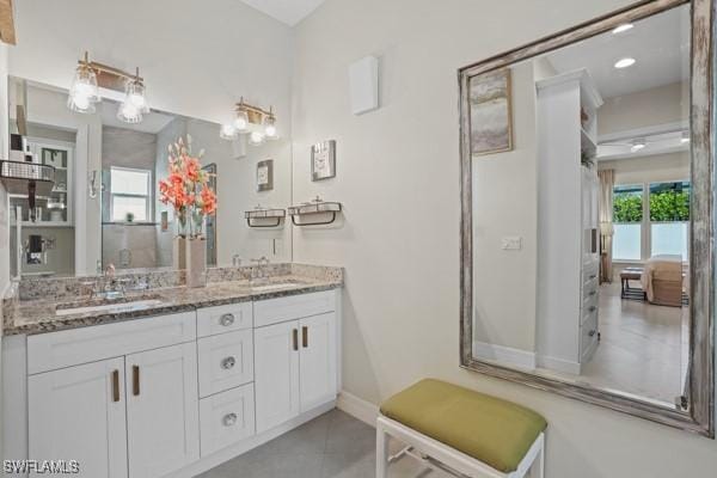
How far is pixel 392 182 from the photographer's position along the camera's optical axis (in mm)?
2123

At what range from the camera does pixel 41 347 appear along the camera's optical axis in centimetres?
129

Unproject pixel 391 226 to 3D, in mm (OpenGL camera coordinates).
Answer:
(207, 79, -2137)

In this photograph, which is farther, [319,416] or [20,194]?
[319,416]

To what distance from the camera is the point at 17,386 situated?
1245 mm

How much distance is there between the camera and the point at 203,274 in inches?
89.2

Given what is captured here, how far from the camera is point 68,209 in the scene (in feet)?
6.20

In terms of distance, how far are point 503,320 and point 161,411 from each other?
66.0 inches

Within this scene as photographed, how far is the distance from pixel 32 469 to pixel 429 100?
241cm

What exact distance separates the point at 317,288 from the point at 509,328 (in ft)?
3.94

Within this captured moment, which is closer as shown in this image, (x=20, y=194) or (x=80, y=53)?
(x=20, y=194)

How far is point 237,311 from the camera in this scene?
184 cm

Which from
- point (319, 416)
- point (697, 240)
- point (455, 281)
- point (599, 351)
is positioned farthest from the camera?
point (319, 416)

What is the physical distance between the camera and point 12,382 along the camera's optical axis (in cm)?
124

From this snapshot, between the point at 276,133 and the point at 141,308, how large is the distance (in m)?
1.75

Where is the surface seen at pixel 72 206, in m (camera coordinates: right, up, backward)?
(-1.61, 0.18, -1.90)

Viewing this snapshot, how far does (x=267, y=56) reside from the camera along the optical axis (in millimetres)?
2703

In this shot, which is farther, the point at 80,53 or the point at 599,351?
the point at 80,53

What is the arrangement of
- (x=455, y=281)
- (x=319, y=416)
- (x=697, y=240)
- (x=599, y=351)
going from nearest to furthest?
(x=697, y=240), (x=599, y=351), (x=455, y=281), (x=319, y=416)

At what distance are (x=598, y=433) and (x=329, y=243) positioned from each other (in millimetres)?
1840

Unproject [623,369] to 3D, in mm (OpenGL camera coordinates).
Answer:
(1044, -516, -1336)

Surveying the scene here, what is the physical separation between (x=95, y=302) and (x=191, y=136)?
3.92 ft

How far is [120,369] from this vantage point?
1.46 meters
